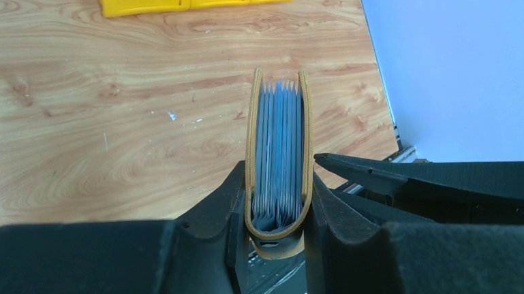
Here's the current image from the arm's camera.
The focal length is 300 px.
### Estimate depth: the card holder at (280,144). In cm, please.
11.2

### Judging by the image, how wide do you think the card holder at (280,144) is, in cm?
2.5

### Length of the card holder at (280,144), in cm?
7.0

